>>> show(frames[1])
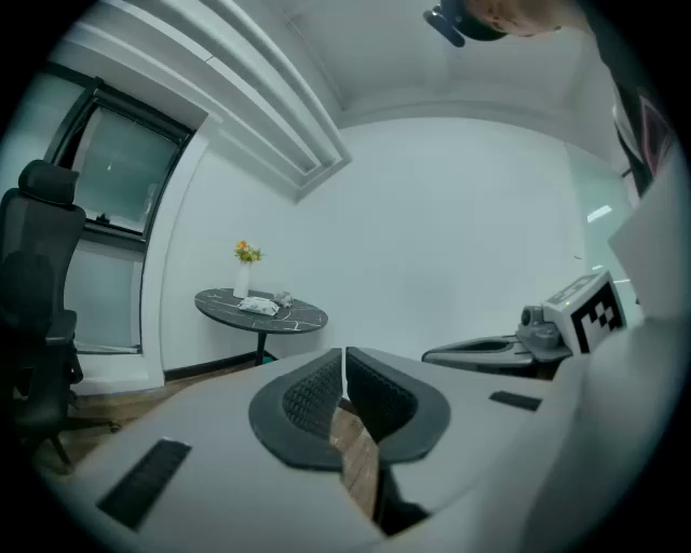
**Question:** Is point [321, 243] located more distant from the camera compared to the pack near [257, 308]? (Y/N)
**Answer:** Y

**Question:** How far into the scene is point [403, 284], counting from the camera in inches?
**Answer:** 39.1

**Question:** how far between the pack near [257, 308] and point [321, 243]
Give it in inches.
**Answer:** 29.5

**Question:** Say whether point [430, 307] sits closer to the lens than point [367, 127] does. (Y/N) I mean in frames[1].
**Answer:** Y

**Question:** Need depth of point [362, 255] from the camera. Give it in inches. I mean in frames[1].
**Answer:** 44.8

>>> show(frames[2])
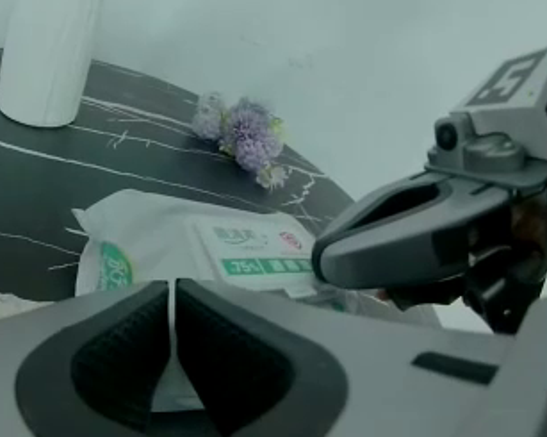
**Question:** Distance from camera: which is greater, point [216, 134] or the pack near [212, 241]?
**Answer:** point [216, 134]

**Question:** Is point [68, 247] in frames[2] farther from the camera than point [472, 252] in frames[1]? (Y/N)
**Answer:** N

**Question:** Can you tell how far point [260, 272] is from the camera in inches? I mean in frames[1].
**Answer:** 52.2

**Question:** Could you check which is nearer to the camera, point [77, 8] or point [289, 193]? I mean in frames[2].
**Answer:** point [77, 8]

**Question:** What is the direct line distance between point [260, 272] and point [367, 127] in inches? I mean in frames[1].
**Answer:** 67.5

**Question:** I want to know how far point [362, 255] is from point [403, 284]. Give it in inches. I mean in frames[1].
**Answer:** 13.7

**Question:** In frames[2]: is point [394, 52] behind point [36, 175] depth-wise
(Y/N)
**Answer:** Y

